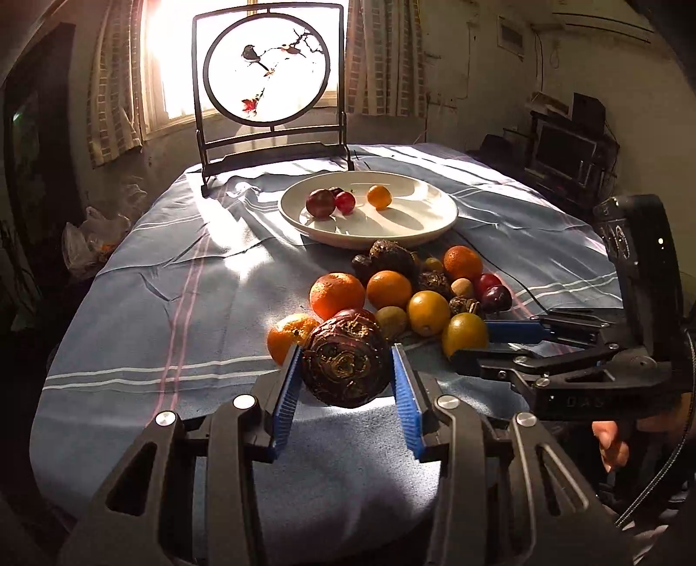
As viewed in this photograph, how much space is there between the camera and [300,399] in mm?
169

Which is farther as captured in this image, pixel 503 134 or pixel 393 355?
pixel 503 134

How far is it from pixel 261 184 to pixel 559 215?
651 millimetres

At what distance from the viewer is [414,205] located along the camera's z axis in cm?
41.5

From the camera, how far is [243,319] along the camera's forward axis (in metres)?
0.232

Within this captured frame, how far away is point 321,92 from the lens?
52.9 cm

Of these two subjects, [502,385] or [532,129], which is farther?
[532,129]

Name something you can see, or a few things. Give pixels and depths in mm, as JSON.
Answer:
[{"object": "dark brown wrinkled fruit", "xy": [347, 362], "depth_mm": 108}, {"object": "blue striped cloth", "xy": [174, 314], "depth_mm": 232}, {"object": "framed round bird screen", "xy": [268, 74], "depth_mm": 450}]

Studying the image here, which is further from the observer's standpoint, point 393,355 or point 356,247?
point 356,247

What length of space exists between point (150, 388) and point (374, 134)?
4.473 ft

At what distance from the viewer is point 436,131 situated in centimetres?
127.2

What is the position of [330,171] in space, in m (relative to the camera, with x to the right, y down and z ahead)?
(-0.035, -0.276, 0.604)

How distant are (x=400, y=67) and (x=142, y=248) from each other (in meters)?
1.256

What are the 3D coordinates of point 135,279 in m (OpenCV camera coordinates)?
(-0.274, -0.009, 0.271)

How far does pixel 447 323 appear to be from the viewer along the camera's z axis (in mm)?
197

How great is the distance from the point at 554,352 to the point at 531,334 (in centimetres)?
4.8

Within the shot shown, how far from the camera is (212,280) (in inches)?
10.86

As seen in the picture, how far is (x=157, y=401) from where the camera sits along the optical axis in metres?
0.156
